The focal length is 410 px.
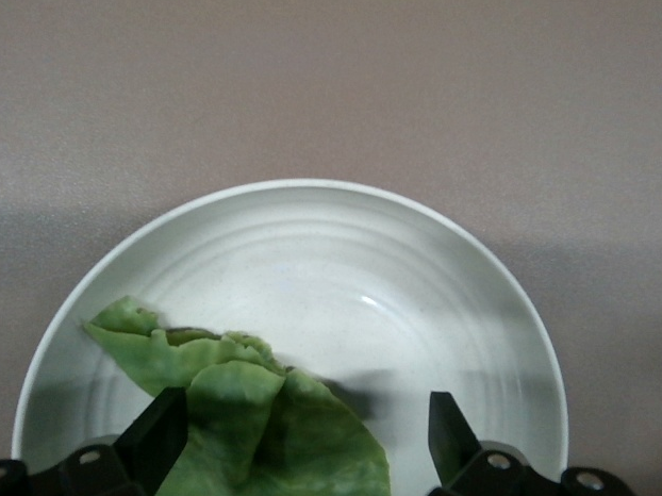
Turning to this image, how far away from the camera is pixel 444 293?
159 millimetres

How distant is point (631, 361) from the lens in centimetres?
18.1

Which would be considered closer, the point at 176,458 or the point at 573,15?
the point at 176,458

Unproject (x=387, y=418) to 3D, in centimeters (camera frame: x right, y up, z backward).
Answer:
(2.3, -7.0, -16.7)

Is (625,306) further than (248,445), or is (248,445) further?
(625,306)

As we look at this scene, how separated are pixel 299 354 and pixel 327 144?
0.278 feet

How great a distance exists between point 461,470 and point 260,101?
5.65 inches

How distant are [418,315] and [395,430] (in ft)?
0.16

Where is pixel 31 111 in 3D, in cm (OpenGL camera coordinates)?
(-11.3, 5.2, -15.7)

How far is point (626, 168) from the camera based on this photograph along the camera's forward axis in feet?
0.58

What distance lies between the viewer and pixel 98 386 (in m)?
0.15

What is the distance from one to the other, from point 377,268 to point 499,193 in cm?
6.2

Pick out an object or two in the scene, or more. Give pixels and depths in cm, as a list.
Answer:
- lettuce [267,442]: 15.5 cm
- beige plate [342,271]: 16.2 cm

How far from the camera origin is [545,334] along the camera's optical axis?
147 millimetres

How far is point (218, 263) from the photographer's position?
15.7 centimetres

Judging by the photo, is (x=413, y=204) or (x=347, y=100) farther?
(x=347, y=100)

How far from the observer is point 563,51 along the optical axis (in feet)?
0.57

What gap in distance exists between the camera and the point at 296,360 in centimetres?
16.3
